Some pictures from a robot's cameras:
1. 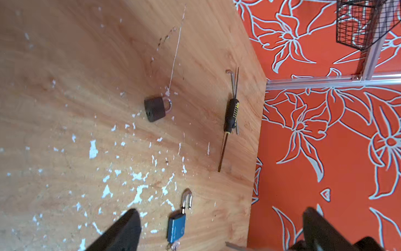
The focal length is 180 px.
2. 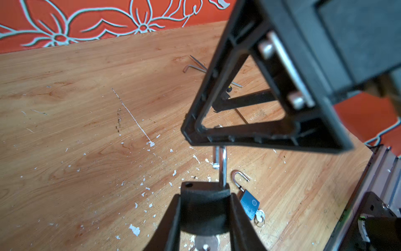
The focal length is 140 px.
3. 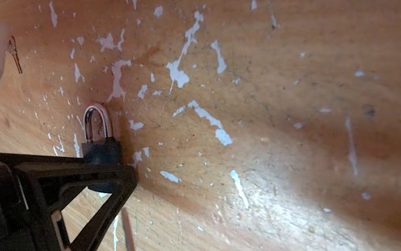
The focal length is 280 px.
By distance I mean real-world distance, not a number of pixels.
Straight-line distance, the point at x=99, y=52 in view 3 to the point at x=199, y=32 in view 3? roughly 3.4 inches
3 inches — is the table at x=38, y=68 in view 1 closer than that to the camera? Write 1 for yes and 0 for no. 0
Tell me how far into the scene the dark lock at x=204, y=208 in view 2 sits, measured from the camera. roughly 3.4 inches
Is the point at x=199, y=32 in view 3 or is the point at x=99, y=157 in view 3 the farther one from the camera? the point at x=99, y=157 in view 3
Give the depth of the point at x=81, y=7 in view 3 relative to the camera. roughly 8.1 inches
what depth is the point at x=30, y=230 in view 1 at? roughly 7.9 inches
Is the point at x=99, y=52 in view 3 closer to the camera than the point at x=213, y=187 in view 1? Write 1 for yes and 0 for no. 1
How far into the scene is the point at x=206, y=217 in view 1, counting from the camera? roughly 17.7 inches
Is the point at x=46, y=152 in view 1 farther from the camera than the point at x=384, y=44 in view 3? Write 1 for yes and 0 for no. 1
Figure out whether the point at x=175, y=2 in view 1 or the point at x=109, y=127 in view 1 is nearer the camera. the point at x=109, y=127 in view 1
